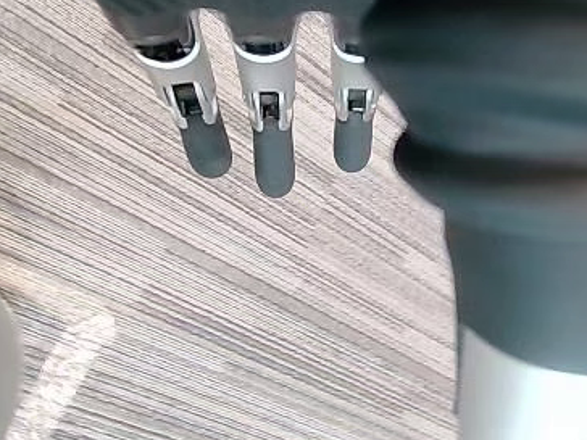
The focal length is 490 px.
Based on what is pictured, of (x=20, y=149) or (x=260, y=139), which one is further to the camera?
(x=20, y=149)

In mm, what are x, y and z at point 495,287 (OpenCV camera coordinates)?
(28, 9, 65)

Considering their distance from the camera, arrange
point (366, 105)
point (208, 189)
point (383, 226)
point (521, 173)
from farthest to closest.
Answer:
point (383, 226)
point (208, 189)
point (366, 105)
point (521, 173)

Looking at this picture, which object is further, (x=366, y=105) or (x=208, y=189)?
(x=208, y=189)

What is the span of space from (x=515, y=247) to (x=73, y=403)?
21.26 inches

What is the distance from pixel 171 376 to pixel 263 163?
0.441 m

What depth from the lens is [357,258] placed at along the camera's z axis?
2.255 ft

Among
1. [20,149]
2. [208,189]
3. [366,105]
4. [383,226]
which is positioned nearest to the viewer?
[366,105]

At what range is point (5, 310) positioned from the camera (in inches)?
18.81

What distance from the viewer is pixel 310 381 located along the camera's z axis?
633mm

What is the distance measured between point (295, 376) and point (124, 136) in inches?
14.16

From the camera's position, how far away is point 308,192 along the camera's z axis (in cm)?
65.9

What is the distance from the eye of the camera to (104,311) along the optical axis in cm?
52.3

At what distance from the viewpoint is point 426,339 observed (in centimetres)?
73.3

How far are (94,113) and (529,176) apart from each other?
0.548 m

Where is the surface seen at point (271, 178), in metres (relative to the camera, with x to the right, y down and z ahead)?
(-0.008, -0.015, 0.182)

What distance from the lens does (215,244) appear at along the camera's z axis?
590 mm

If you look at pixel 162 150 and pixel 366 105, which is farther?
pixel 162 150

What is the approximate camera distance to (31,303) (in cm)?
49.0

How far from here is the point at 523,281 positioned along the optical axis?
2.44 inches

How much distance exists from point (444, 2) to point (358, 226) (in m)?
0.645

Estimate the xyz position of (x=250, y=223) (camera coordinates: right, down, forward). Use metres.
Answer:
(-0.053, 0.006, 0.616)

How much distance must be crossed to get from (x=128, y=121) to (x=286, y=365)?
349mm
